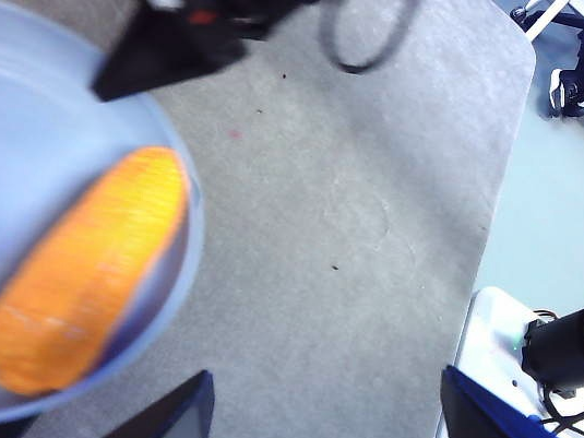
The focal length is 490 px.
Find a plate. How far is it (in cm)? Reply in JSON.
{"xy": [37, 131], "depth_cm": 29.9}
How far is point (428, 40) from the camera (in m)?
0.583
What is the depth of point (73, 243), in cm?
25.5
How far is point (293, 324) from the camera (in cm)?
35.5
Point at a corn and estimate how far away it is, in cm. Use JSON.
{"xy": [81, 289], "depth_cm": 24.8}
